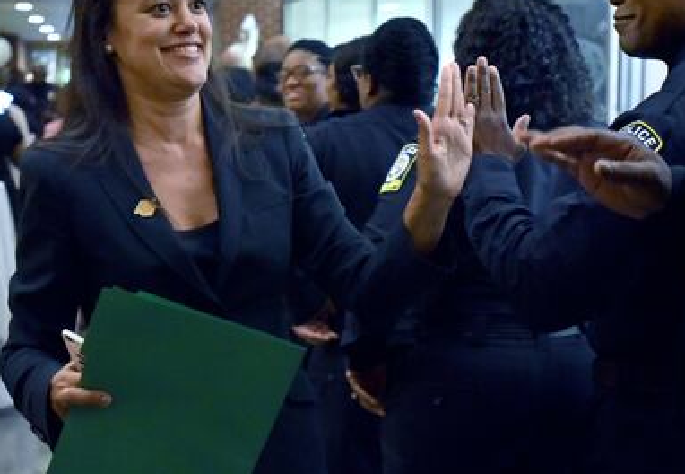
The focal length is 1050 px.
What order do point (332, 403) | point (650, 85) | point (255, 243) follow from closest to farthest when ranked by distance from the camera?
point (255, 243) < point (332, 403) < point (650, 85)

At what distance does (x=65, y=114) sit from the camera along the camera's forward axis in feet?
6.21

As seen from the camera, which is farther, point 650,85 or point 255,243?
point 650,85

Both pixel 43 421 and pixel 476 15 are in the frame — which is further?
pixel 476 15

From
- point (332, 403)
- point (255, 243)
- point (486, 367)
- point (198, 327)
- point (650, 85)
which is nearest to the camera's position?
point (198, 327)

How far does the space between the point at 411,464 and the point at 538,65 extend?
0.86 metres

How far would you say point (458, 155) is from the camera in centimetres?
178

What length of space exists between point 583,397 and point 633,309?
0.62 meters

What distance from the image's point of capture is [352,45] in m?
3.85

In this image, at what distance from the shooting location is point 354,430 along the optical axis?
2.96 m

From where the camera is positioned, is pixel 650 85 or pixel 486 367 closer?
pixel 486 367

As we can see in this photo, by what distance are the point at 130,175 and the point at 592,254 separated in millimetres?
752

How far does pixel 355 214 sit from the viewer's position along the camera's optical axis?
10.3 feet

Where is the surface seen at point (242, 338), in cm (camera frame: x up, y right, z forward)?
(-14, -14, 152)

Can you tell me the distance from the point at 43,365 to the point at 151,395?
10.5 inches

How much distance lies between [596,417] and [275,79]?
3.84 meters

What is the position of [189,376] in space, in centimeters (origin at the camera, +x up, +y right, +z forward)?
(-20, -22, 153)

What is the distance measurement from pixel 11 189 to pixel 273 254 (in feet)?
15.1

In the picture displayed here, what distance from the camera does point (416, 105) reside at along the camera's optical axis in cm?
314

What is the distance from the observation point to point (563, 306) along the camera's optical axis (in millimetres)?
1582

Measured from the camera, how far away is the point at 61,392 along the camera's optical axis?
5.14 ft

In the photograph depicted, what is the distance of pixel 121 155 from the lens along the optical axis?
175cm

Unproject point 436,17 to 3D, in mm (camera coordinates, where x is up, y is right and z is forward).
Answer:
(2249, 963, 10688)
